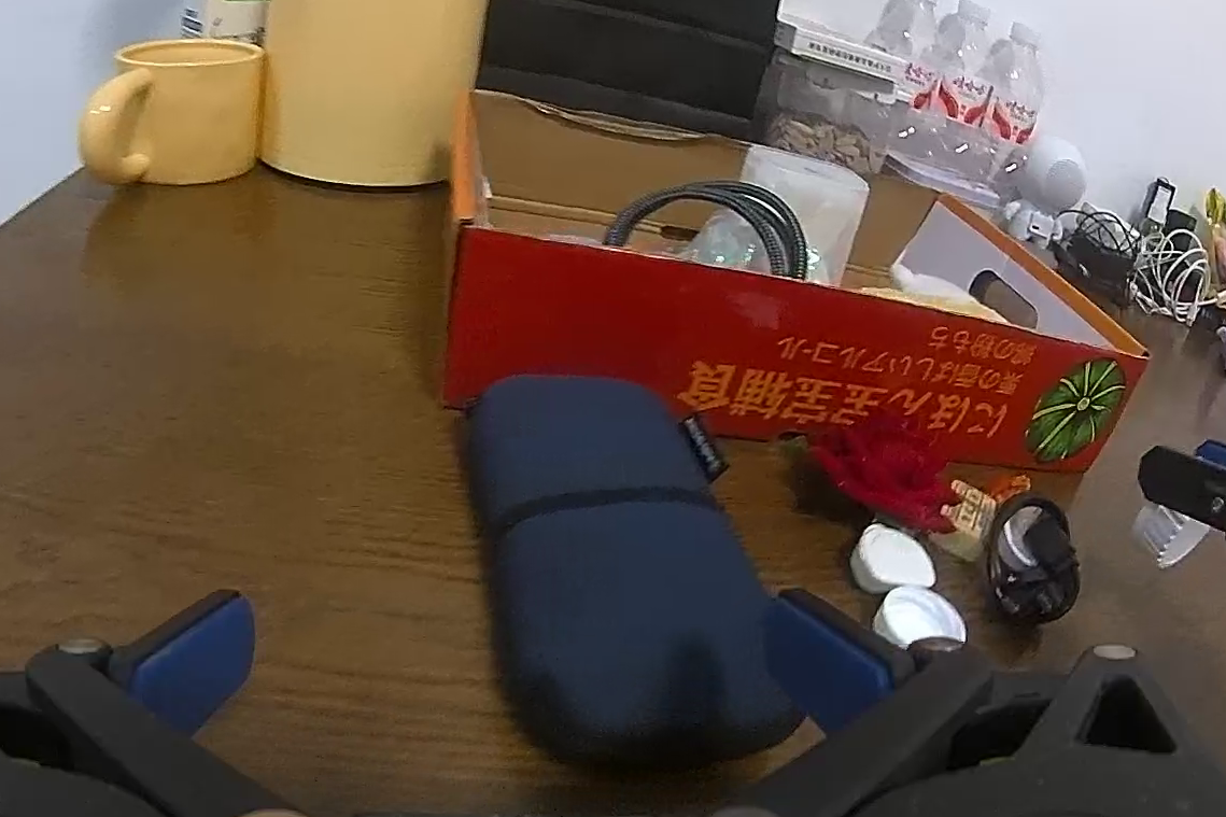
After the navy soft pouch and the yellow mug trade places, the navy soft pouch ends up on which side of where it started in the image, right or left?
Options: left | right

left

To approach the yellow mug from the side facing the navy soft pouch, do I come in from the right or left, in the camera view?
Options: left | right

right

